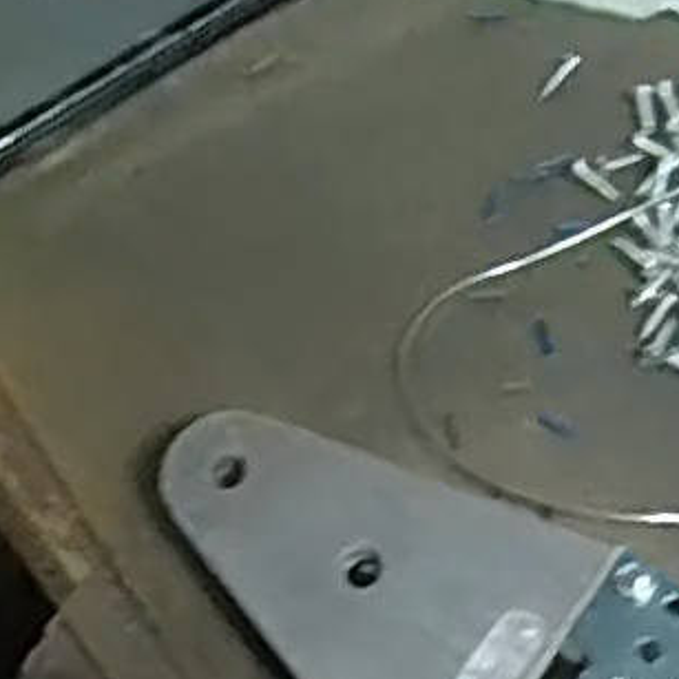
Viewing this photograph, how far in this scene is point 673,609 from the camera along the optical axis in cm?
25.9

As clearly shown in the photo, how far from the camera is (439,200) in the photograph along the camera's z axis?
13.40 inches

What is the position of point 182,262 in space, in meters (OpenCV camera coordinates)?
(-0.040, -0.020, 0.334)

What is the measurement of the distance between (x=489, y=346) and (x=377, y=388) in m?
0.030

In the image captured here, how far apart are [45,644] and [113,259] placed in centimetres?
9.6

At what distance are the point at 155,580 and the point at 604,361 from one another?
0.388 ft

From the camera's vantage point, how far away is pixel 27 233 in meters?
0.337

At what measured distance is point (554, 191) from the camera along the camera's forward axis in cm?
33.9

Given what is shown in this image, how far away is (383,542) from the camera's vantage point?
273 mm

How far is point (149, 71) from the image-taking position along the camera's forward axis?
1.166ft

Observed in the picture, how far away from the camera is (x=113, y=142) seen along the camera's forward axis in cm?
34.9

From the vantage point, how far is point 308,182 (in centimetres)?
34.3

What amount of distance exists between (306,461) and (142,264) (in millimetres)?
81

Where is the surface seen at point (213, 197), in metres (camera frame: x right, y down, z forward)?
(-0.033, -0.037, 0.341)

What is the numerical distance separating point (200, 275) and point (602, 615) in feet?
0.443

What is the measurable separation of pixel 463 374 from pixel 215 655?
8.8cm

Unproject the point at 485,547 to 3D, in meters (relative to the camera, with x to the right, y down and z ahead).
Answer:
(0.030, 0.043, 0.268)

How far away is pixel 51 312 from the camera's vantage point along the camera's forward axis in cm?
32.5

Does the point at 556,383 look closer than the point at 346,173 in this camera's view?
Yes
